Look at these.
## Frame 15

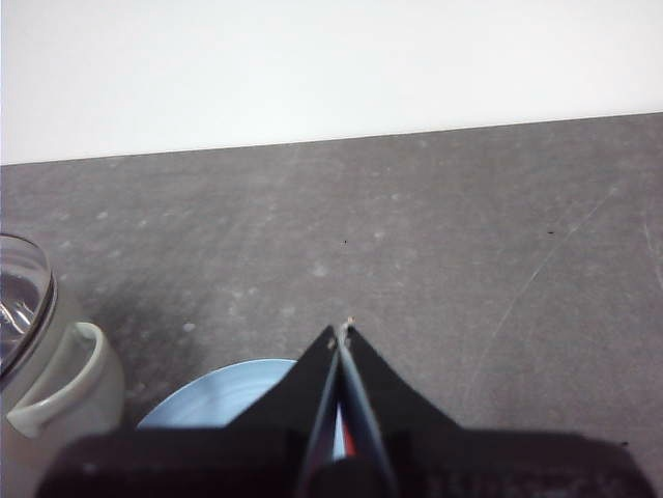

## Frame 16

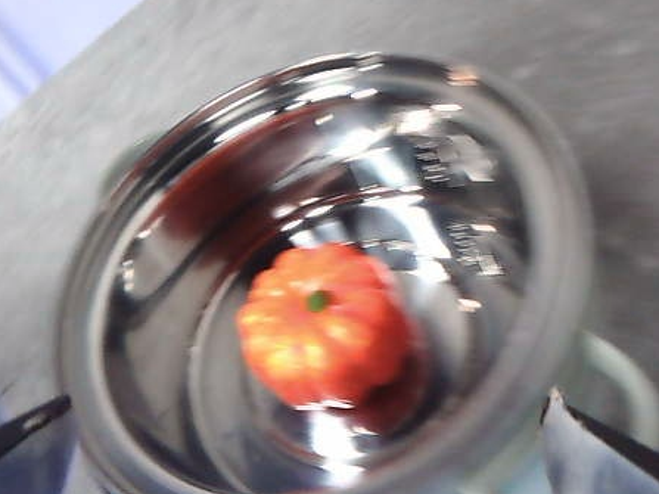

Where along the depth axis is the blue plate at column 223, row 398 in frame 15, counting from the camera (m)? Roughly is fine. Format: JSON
{"value_m": 0.38}
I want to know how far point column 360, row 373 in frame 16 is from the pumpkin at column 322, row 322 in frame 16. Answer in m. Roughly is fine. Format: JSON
{"value_m": 0.03}
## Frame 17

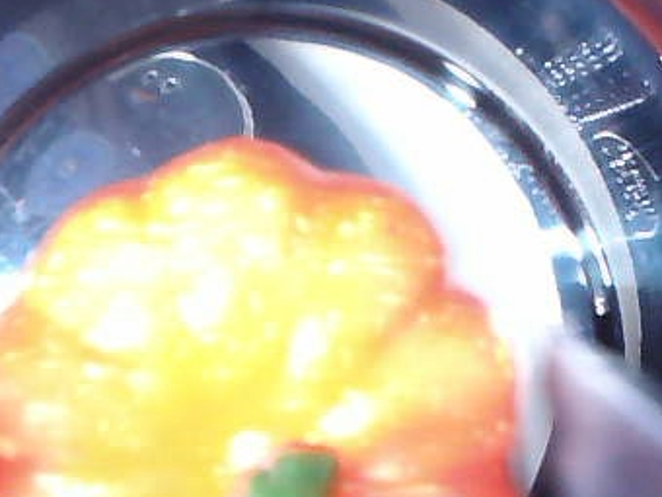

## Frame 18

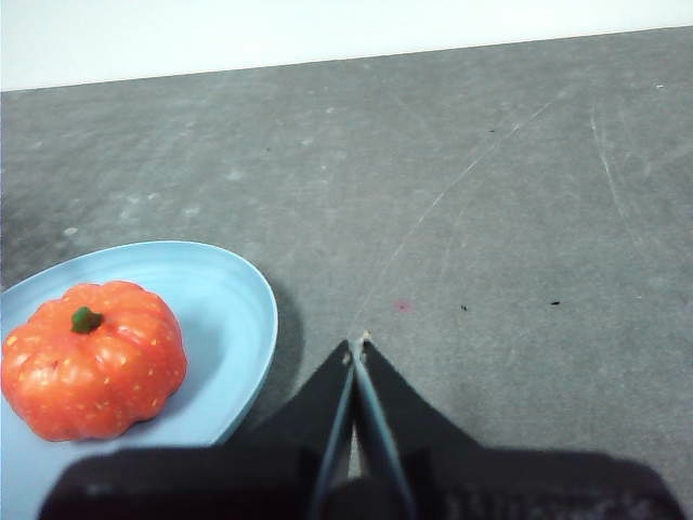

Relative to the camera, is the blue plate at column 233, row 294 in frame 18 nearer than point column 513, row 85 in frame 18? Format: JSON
{"value": true}
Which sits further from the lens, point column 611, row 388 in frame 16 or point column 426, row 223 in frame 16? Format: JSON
{"value": "point column 426, row 223 in frame 16"}
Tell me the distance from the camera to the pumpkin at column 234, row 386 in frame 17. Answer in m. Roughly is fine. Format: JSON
{"value_m": 0.11}
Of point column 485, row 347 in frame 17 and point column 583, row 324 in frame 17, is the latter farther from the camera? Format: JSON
{"value": true}
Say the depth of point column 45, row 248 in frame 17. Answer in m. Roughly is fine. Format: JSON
{"value_m": 0.12}
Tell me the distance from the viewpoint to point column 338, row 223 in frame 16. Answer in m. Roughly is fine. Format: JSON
{"value_m": 0.39}
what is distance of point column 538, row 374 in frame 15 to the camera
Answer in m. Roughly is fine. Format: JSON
{"value_m": 0.37}
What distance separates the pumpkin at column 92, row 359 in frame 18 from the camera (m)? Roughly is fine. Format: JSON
{"value_m": 0.22}
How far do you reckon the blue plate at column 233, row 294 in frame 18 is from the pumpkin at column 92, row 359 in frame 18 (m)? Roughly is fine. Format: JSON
{"value_m": 0.11}
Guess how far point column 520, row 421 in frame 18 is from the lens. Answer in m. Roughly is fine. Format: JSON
{"value_m": 0.23}
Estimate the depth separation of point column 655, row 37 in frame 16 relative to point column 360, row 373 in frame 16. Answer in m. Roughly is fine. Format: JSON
{"value_m": 0.16}
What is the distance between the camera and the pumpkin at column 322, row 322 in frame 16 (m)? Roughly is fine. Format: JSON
{"value_m": 0.30}
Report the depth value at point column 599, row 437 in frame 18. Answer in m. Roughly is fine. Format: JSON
{"value_m": 0.22}
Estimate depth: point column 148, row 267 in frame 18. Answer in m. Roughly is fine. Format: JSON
{"value_m": 0.34}
